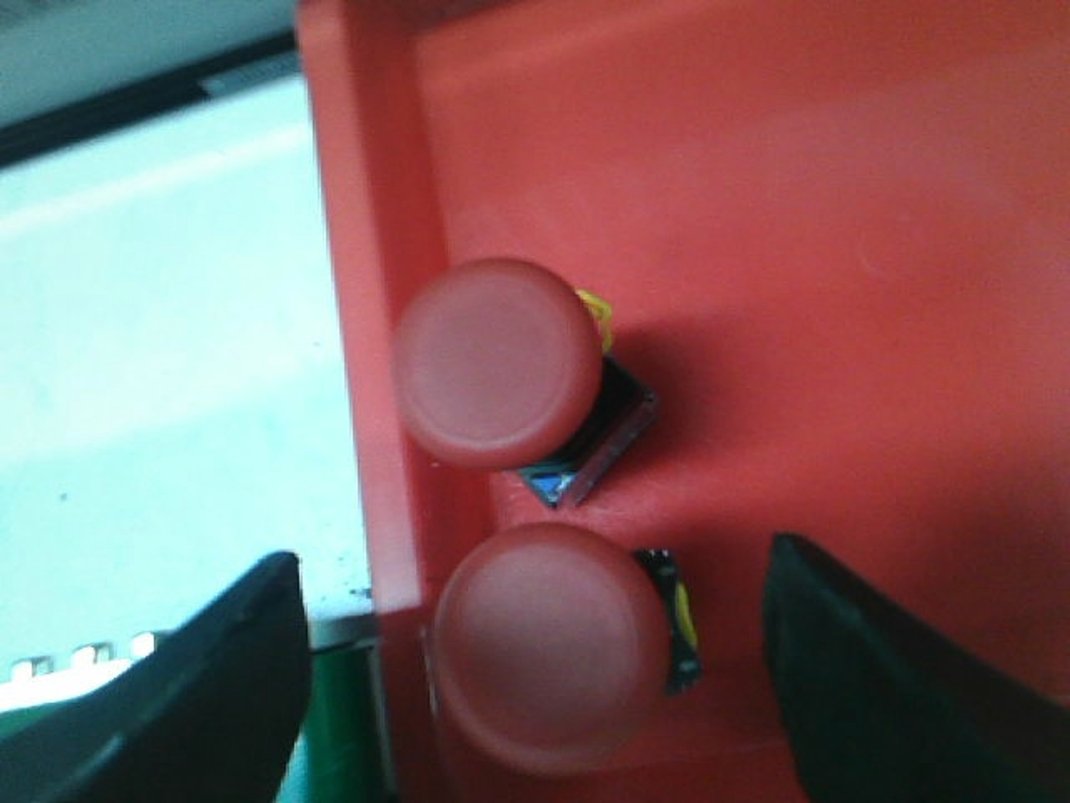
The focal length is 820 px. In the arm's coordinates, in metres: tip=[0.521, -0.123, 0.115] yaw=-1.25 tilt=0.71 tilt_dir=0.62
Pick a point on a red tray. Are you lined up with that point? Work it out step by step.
Red tray: at (811, 196)
Spot straight below the gripper: (572, 612)
Gap right in the picture: about 0.051 m
Gap up in the picture: about 0.106 m
Picture right, in the arm's axes = (cos(yaw), sin(yaw)) = (cos(-1.25), sin(-1.25)) = (0.315, -0.949)
Picture up, in the arm's axes = (-sin(yaw), cos(yaw)) = (0.949, 0.315)
Move = gap right * picture right + gap up * picture up = 0.051 * (0.315, -0.949) + 0.106 * (0.949, 0.315) = (0.117, -0.015) m
Goal = tip + move = (0.521, -0.123) + (0.117, -0.015) = (0.638, -0.138) m
Length of the move = sqrt(0.117^2 + (-0.015)^2) = 0.118 m
Lined up (within 0.02 m)? 0.118 >= 0.02, so no
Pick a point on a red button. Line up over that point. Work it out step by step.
Red button: at (495, 343)
Spot straight below the gripper: (572, 612)
Gap right in the picture: about -0.011 m
Gap up in the picture: about 0.045 m
Picture right, in the arm's axes = (cos(yaw), sin(yaw)) = (cos(-1.25), sin(-1.25)) = (0.315, -0.949)
Picture up, in the arm's axes = (-sin(yaw), cos(yaw)) = (0.949, 0.315)
Move = gap right * picture right + gap up * picture up = -0.011 * (0.315, -0.949) + 0.045 * (0.949, 0.315) = (0.039, 0.025) m
Goal = tip + move = (0.521, -0.123) + (0.039, 0.025) = (0.560, -0.098) m
Length of the move = sqrt(0.039^2 + 0.025^2) = 0.046 m
Lined up before moving (within 0.02 m)? 0.046 >= 0.02, so no
